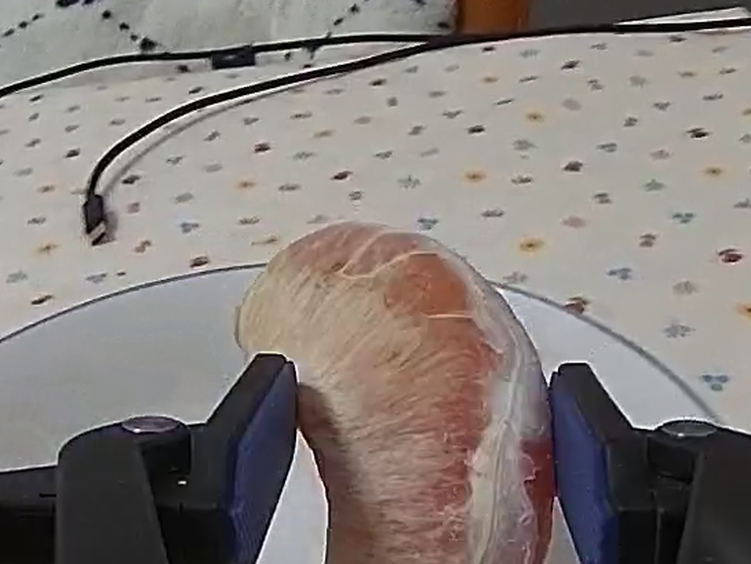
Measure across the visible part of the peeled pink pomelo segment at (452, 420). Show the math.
Physical size ≈ 3.0 cm
Edge pixels: (317, 465), (547, 390)
Size in pixels = √((547 − 317)² + (465 − 390)²) = 242 px
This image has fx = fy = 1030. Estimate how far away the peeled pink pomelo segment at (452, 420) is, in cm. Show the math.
Distance from the camera = focal length × physical size / size in pixels = 1030 × 3.0 / 242 = 12.8 cm
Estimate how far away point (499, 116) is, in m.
0.422
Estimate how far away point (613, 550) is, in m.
0.094
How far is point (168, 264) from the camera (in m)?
0.349
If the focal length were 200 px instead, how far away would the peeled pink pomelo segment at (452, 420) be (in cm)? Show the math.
Distance from the camera = focal length × physical size / size in pixels = 200 × 3.0 / 242 = 2.5 cm
